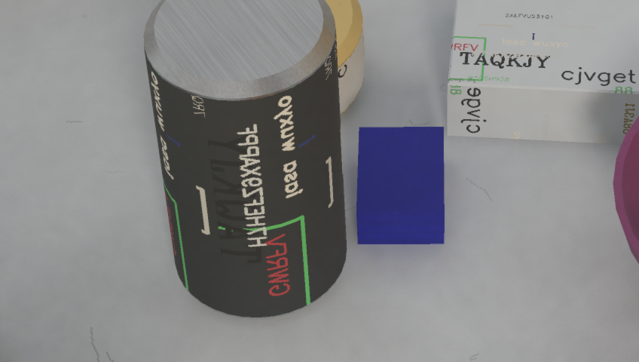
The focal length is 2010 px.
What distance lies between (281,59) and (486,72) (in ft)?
0.487

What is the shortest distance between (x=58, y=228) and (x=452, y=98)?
16.4cm

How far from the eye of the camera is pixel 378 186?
2.531ft

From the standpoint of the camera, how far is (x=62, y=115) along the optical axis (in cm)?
83.3

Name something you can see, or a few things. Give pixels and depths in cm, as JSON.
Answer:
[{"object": "can", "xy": [249, 150], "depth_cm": 68.3}]

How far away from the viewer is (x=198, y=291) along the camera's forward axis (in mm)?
749

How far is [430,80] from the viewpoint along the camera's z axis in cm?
83.8

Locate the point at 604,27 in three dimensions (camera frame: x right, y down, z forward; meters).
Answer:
(0.115, -0.062, 0.812)

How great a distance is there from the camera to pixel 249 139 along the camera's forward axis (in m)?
0.679

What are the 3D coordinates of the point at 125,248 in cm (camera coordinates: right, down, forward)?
(-7.5, 2.6, 78.0)

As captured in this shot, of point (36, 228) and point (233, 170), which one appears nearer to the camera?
point (233, 170)

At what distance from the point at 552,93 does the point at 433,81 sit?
6.5cm

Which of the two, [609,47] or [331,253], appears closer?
[331,253]

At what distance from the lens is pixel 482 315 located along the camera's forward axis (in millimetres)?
749

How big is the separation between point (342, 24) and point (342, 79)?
0.075 feet

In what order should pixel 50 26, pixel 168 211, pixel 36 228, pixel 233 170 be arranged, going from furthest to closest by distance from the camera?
pixel 50 26
pixel 36 228
pixel 168 211
pixel 233 170

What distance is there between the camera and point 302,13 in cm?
68.7

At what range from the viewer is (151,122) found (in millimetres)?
828
